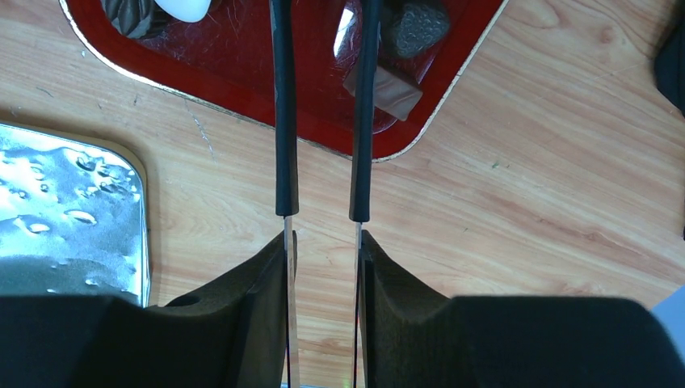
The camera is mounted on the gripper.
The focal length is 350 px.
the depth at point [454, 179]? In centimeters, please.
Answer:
22.8
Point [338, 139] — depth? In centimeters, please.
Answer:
18.8
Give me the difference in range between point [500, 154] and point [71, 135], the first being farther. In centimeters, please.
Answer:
4.1
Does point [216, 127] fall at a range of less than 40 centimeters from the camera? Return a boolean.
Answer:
true
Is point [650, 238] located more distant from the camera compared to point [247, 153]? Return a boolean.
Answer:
true
